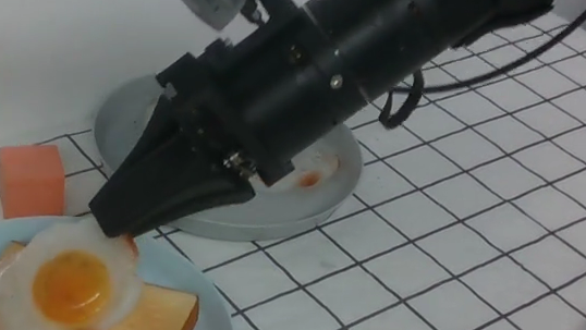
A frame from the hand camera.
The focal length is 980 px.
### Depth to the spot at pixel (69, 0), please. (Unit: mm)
Close to 650 mm.

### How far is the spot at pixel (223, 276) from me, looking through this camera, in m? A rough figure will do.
The camera is 0.60 m from the spot at pixel (223, 276).

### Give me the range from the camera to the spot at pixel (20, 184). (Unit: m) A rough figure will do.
Looks like 0.58 m.

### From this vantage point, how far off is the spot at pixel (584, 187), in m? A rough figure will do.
I'd say 0.78 m.

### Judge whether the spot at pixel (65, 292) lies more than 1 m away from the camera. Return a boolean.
False

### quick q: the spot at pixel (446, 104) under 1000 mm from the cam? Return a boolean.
True

